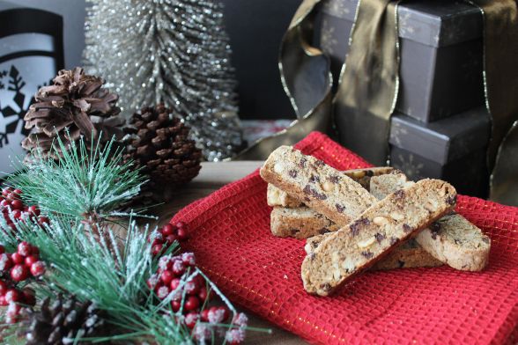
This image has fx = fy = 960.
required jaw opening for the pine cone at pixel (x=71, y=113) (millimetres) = 77
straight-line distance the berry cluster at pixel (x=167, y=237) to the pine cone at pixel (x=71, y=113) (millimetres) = 134
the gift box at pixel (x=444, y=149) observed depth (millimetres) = 839
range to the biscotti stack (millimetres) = 646
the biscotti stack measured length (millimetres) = 154
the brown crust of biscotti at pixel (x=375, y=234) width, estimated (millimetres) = 31
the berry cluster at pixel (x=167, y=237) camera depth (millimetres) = 657
